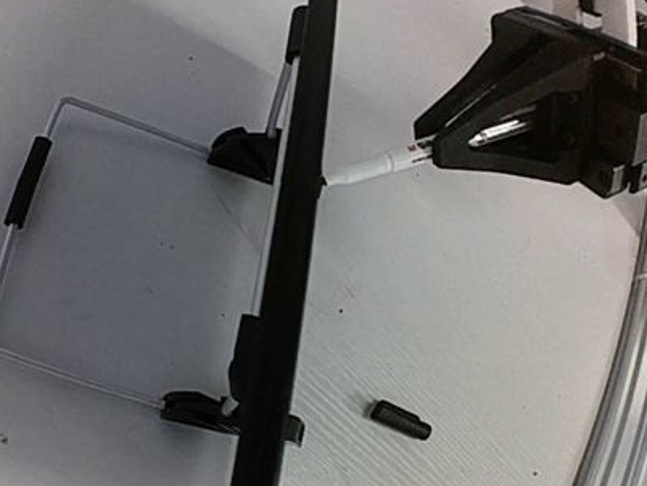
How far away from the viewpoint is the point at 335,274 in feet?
1.135

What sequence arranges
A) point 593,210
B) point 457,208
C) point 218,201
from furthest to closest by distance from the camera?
1. point 593,210
2. point 457,208
3. point 218,201

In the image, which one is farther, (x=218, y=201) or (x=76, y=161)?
(x=218, y=201)

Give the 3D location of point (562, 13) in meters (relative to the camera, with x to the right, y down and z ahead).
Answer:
(0.121, -0.112, 0.241)

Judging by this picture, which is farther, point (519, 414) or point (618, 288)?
point (618, 288)

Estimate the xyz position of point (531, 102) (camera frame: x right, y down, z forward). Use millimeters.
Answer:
(90, -60, 219)

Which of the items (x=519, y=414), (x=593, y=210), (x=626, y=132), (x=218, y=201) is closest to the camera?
(x=626, y=132)

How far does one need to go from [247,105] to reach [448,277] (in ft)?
0.616

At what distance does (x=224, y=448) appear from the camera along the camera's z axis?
10.56 inches

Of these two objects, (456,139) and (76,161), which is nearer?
(456,139)

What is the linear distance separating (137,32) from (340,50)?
0.557 feet

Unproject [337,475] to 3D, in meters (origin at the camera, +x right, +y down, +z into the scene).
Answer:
(0.011, 0.131, 0.293)

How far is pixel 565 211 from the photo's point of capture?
0.515 m

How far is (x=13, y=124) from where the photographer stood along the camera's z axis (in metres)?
0.278

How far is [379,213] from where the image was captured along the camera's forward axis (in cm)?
38.4

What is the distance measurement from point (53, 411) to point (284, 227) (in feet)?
0.712

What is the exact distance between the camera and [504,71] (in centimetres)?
23.1

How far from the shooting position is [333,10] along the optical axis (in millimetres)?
97

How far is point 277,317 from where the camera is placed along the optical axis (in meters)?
0.071

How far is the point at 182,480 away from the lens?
25.1 cm

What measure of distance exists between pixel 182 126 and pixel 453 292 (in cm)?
22.0

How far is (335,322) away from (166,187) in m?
0.130

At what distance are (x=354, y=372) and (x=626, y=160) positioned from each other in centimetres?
19.4
